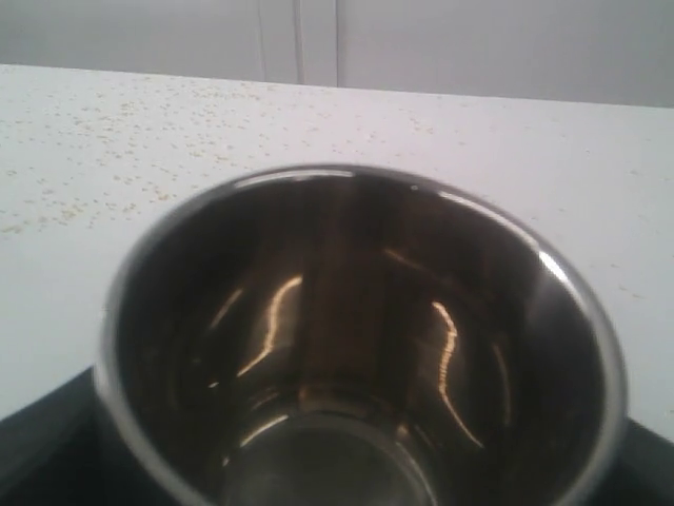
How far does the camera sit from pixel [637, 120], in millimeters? 327 mm
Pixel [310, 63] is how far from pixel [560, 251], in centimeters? 67.9 cm
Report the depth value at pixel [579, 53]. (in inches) 29.5 in
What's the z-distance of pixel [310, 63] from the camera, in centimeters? 83.7 cm
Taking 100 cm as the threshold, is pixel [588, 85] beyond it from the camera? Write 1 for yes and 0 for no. 0
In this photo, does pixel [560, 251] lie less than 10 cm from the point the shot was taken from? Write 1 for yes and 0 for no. 0
